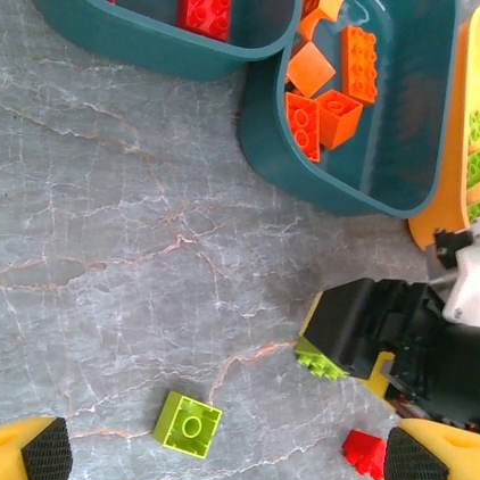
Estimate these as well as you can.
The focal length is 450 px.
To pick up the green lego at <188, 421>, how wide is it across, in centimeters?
3.6 centimeters.
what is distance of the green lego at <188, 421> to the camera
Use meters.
0.285 meters.
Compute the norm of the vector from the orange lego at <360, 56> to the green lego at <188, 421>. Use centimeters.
33.4 centimeters.
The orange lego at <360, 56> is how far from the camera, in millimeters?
388 millimeters.
